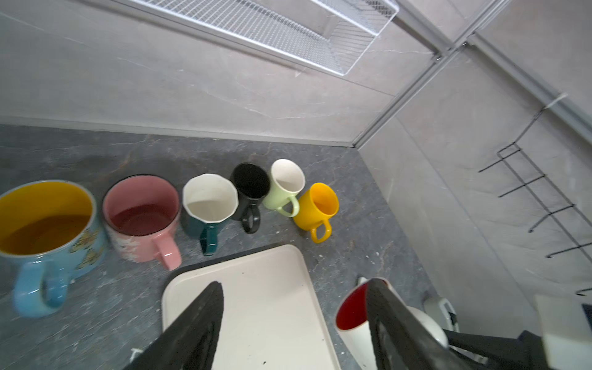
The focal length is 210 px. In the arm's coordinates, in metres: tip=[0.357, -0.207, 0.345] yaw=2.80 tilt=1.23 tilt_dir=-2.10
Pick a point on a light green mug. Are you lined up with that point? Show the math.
Light green mug: pixel (286, 175)
Going straight down, the gripper lands at: (192, 347)
Error right in the image ≈ 0.109 m
Error up in the image ≈ 0.300 m
Image right, in the arm's axes = (cos(yaw), sin(yaw)) = (cos(2.80), sin(2.80)) = (-0.942, 0.335)
Image up, in the arm's axes = (-sin(yaw), cos(yaw)) = (-0.335, -0.942)
Move = error right · image right + error up · image up = 0.109 · (-0.942, 0.335) + 0.300 · (-0.335, -0.942) = (-0.203, -0.246) m
New position = tip + move = (0.357, -0.207) + (-0.203, -0.246) = (0.154, -0.453) m
Distance to move = √((-0.203)² + (-0.246)²) = 0.319 m
Lined up (within 0.02 m)? 0.319 ≥ 0.02, so no
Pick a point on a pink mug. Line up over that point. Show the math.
Pink mug: pixel (140, 202)
Going straight down, the gripper lands at: (192, 347)
Error right in the image ≈ -0.134 m
Error up in the image ≈ 0.161 m
Image right, in the arm's axes = (cos(yaw), sin(yaw)) = (cos(2.80), sin(2.80)) = (-0.942, 0.335)
Image up, in the arm's axes = (-sin(yaw), cos(yaw)) = (-0.335, -0.942)
Move = error right · image right + error up · image up = -0.134 · (-0.942, 0.335) + 0.161 · (-0.335, -0.942) = (0.072, -0.197) m
New position = tip + move = (0.357, -0.207) + (0.072, -0.197) = (0.429, -0.404) m
Distance to move = √(0.072² + (-0.197)²) = 0.210 m
Lined up to begin with (within 0.02 m)? 0.210 ≥ 0.02, so no
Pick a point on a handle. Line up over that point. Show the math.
Handle: pixel (293, 197)
Going straight down, the gripper lands at: (192, 347)
Error right in the image ≈ 0.119 m
Error up in the image ≈ 0.236 m
Image right, in the arm's axes = (cos(yaw), sin(yaw)) = (cos(2.80), sin(2.80)) = (-0.942, 0.335)
Image up, in the arm's axes = (-sin(yaw), cos(yaw)) = (-0.335, -0.942)
Move = error right · image right + error up · image up = 0.119 · (-0.942, 0.335) + 0.236 · (-0.335, -0.942) = (-0.191, -0.182) m
New position = tip + move = (0.357, -0.207) + (-0.191, -0.182) = (0.166, -0.389) m
Distance to move = √((-0.191)² + (-0.182)²) = 0.264 m
Lined up to begin with (within 0.02 m)? 0.264 ≥ 0.02, so no
